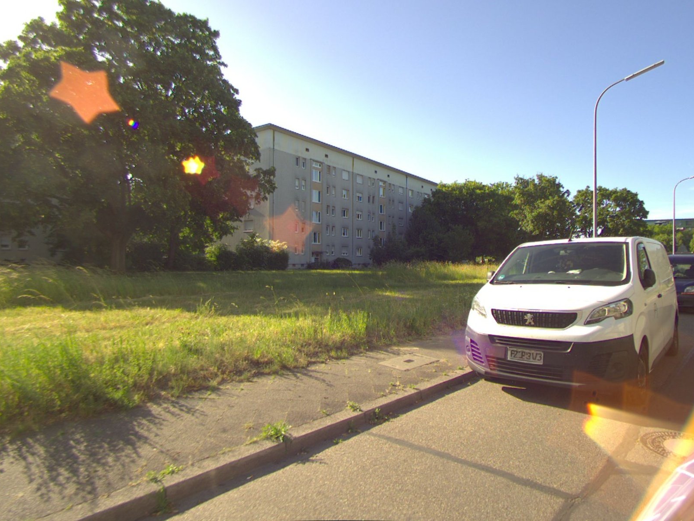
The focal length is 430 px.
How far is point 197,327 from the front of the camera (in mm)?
7079

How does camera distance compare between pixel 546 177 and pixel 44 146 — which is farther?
pixel 546 177

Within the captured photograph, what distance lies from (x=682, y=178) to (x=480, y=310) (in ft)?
142

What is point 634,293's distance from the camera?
15.2 feet

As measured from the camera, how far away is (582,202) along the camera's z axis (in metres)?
78.6

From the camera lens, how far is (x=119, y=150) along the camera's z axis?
61.8 ft

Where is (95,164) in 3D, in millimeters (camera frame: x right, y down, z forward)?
(-10994, -4022, 18669)

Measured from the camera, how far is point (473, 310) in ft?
18.1

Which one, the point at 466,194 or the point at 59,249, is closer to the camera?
the point at 59,249

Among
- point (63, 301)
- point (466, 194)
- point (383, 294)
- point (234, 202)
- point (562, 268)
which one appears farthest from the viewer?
point (466, 194)

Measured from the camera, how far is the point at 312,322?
7.52m

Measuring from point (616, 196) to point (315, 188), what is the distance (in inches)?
1908

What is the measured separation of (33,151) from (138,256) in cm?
1663

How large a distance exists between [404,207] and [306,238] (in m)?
27.2

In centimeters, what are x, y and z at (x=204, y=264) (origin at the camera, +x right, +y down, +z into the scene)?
(-1346, 35, 4058)

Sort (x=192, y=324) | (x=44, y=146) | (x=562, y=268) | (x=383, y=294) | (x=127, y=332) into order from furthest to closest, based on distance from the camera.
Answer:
(x=44, y=146) → (x=383, y=294) → (x=192, y=324) → (x=127, y=332) → (x=562, y=268)

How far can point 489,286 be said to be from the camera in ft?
18.5

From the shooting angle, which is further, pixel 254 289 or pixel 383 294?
pixel 254 289

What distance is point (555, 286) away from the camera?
501cm

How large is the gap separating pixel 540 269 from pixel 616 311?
7.42 feet

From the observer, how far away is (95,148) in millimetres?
18411

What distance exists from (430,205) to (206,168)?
47628 mm

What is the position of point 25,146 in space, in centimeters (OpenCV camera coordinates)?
(-1347, -460, 1791)
